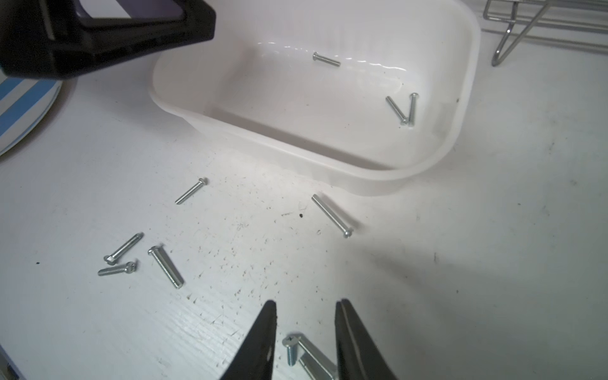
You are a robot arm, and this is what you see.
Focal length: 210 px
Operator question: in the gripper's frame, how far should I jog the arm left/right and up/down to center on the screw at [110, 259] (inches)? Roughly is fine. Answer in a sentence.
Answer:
It's 7 inches left and 2 inches down in the gripper's frame.
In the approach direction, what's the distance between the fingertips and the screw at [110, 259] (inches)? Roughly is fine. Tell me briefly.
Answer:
3 inches or so.
